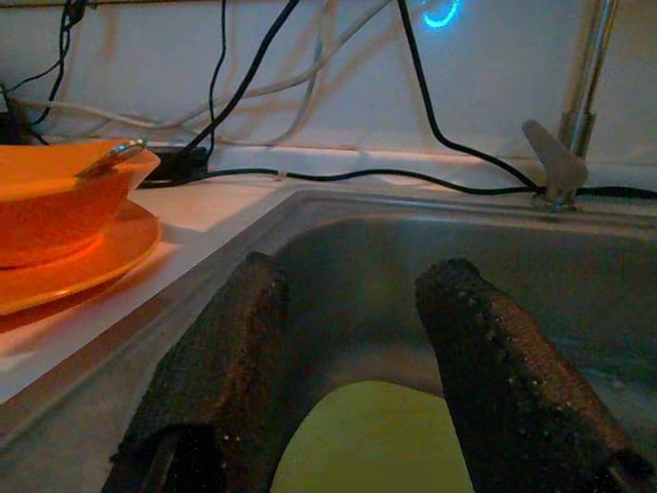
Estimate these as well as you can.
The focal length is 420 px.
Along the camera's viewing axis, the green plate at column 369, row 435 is 32.8 cm out.
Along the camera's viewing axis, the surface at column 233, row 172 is 48.9 cm out.
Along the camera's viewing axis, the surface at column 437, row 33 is 40.2 cm out.
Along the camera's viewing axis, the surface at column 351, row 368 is 38.6 cm out.
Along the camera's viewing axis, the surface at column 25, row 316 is 21.3 cm out.
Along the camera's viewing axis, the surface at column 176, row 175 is 48.2 cm out.
